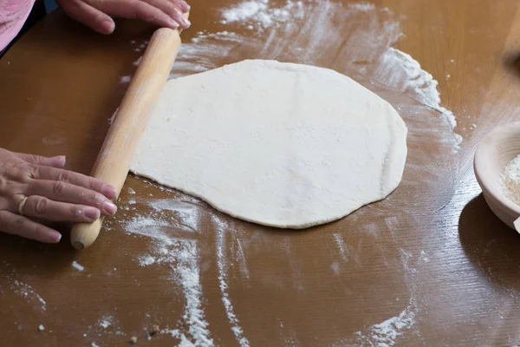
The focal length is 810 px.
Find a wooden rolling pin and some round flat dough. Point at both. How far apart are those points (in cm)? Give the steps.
Wooden rolling pin: pixel (130, 121), depth ≈ 88.6 cm
Round flat dough: pixel (274, 143), depth ≈ 92.3 cm
Offset across the image ≈ 16.0 cm
Depth offset = 92.3 - 88.6 = 3.7 cm
Distance = √(offset across the image² + depth offset²) = √(16.0² + 3.7²) = 16.4 cm
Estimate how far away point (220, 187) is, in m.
0.88
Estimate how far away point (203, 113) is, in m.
0.95
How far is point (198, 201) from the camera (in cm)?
87.0
